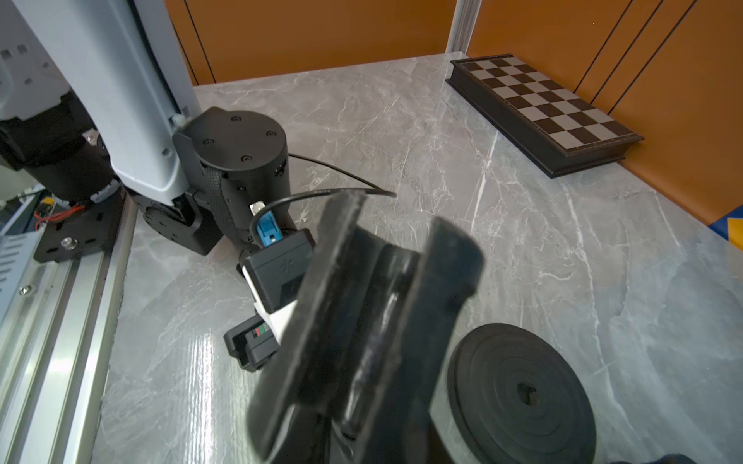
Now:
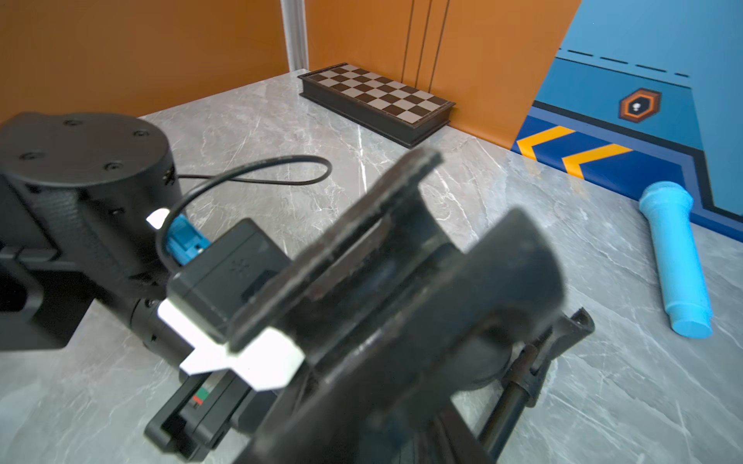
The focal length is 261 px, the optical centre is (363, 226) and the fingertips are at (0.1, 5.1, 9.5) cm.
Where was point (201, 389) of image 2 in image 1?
[262, 326]
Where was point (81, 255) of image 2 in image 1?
[217, 212]
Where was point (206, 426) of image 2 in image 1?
[256, 352]
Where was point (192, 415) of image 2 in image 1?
[251, 340]
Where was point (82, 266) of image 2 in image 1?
[216, 218]
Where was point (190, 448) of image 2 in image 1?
[245, 360]
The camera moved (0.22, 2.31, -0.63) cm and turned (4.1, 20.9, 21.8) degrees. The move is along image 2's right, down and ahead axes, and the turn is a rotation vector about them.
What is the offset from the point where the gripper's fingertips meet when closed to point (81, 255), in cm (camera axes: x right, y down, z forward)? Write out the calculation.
Match in image 1: (217, 212)
Lens distortion: small, but non-square pixels can throw off triangulation
Depth ≈ 12.5 cm
Right of the camera = (x − centre x) × depth ÷ focal length = (81 − 363) × 12.5 ÷ 261 = -13.5 cm
Down from the camera = (y − centre y) × depth ÷ focal length = (255 − 226) × 12.5 ÷ 261 = 1.4 cm
From the fingertips = (right, down, depth) − fingertips = (-13.5, 1.4, 12.5) − (0.1, 5.1, 9.5) = (-13.6, -3.7, 3.0) cm
Between the fingers? no
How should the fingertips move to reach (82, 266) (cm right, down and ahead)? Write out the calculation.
Match in image 1: (216, 218)
Lens distortion: small, but non-square pixels can throw off triangulation
Depth ≈ 13.1 cm
Right of the camera = (x − centre x) × depth ÷ focal length = (82 − 363) × 13.1 ÷ 261 = -14.1 cm
Down from the camera = (y − centre y) × depth ÷ focal length = (266 − 226) × 13.1 ÷ 261 = 2.0 cm
From the fingertips = (right, down, depth) − fingertips = (-14.1, 2.0, 13.1) − (0.1, 5.1, 9.5) = (-14.2, -3.1, 3.6) cm
Between the fingers? no
